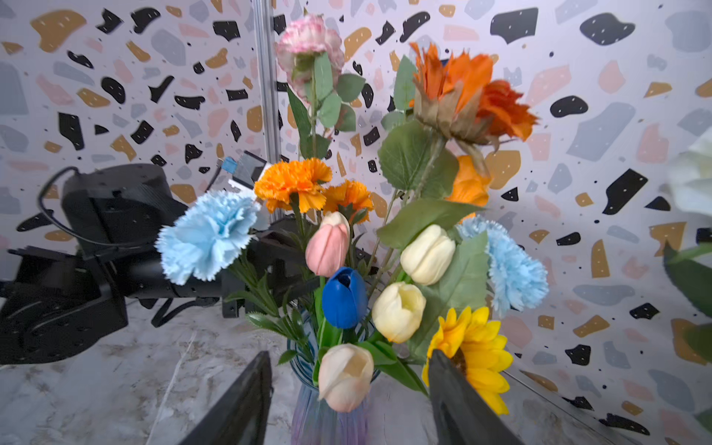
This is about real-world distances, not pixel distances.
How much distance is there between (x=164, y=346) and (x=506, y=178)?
0.66 m

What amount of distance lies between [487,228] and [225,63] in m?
0.66

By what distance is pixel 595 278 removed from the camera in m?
0.38

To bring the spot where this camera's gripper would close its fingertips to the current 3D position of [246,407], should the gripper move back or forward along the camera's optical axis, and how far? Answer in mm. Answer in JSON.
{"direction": "back", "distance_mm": 23}

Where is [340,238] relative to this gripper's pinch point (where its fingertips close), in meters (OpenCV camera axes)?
(-0.009, -0.037, 0.113)

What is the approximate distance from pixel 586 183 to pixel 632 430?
38.7 centimetres

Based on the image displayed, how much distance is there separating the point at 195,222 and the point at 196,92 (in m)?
0.55

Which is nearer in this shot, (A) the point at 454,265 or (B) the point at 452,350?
(B) the point at 452,350

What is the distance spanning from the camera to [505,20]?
0.35 metres

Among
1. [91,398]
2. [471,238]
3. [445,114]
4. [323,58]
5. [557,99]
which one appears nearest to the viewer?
[445,114]

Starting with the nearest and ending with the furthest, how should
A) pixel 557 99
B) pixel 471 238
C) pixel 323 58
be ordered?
pixel 471 238 → pixel 323 58 → pixel 557 99

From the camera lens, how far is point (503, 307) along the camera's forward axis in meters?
0.17

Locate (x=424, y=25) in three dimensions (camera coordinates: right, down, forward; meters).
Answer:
(0.121, -0.302, 0.411)

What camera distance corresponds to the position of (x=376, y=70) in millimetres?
485

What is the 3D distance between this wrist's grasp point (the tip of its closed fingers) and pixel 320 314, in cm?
14.2

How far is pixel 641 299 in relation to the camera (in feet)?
1.15

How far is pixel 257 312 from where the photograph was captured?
230 millimetres

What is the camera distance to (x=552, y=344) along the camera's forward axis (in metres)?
0.44

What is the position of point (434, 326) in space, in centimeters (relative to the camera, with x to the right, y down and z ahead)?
(6.0, 7.2, 18.0)

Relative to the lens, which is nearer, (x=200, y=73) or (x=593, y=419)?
(x=593, y=419)

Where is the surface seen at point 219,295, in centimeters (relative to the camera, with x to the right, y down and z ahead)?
(-13.0, 6.9, 24.6)

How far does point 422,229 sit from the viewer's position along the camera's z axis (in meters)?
0.18

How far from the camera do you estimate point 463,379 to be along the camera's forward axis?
76 millimetres

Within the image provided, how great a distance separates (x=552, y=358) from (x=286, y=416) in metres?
0.47

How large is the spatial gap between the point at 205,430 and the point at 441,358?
72 millimetres

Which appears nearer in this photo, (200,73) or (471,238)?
(471,238)

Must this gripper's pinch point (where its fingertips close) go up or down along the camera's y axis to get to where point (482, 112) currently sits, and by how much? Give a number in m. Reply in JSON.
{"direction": "up", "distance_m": 0.103}
